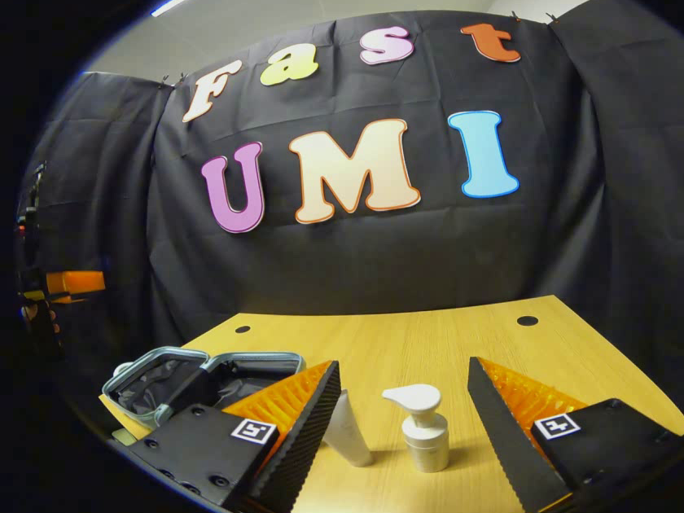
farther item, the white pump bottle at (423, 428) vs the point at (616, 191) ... The point at (616, 191)
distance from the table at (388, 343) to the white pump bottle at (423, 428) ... 45cm
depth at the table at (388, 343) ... 62cm
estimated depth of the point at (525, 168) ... 57cm
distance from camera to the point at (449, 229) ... 68cm
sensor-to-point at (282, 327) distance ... 82cm
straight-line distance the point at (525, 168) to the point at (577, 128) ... 30cm
